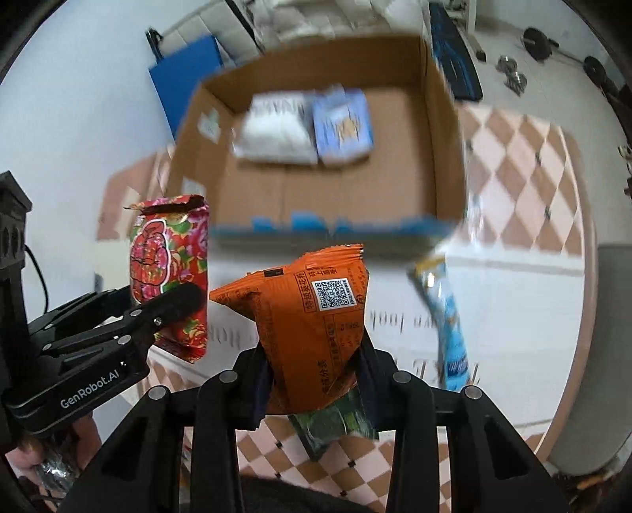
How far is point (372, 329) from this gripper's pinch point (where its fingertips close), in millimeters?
186

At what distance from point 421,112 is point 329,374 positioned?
1.144 feet

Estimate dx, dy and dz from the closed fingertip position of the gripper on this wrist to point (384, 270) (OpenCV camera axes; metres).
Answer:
(0.084, -0.030, 0.167)

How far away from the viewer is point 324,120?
28.6cm

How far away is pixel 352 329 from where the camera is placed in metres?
0.093

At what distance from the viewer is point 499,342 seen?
0.239m

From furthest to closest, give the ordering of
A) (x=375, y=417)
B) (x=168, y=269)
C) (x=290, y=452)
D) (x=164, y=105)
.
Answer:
(x=164, y=105) → (x=290, y=452) → (x=168, y=269) → (x=375, y=417)

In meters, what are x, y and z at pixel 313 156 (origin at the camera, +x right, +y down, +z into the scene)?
(-0.002, -0.142, 0.300)

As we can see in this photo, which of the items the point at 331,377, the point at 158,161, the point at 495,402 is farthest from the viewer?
the point at 158,161

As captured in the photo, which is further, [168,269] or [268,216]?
[268,216]

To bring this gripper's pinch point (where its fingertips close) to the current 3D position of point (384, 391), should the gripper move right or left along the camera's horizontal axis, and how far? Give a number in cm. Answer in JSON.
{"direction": "right", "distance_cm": 2.2}

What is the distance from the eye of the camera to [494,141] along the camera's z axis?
247 mm

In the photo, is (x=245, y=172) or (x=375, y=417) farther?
(x=245, y=172)

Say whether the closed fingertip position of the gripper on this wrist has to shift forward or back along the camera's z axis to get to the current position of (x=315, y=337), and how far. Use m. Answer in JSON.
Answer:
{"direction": "back", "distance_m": 0.039}

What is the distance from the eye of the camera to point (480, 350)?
0.248 metres

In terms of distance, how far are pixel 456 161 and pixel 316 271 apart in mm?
170

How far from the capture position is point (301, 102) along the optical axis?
28.1cm

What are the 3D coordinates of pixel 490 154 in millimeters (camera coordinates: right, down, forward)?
(245, -154, 250)

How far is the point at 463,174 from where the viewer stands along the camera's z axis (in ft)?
0.518

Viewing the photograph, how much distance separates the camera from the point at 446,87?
166 mm

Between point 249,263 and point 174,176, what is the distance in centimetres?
17.1

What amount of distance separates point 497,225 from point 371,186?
17.7 centimetres

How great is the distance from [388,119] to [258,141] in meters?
0.185

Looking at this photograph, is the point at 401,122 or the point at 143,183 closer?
the point at 401,122

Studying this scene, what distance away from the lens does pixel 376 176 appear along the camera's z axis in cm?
29.5

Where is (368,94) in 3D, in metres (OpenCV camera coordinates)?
(0.081, -0.256, 0.297)
